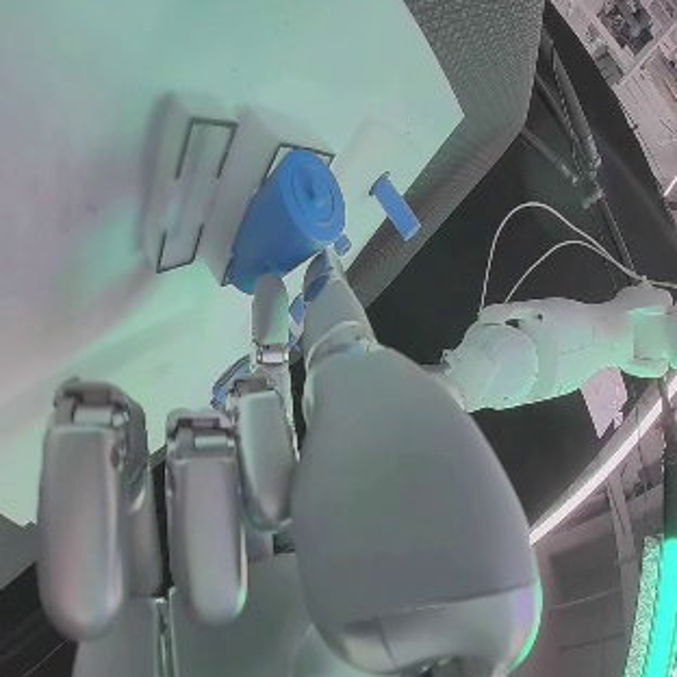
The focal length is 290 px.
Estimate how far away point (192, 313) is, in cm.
17.2
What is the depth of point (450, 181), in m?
0.386
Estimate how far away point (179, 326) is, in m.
0.171
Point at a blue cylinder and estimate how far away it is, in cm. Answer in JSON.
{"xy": [298, 209], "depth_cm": 9.9}
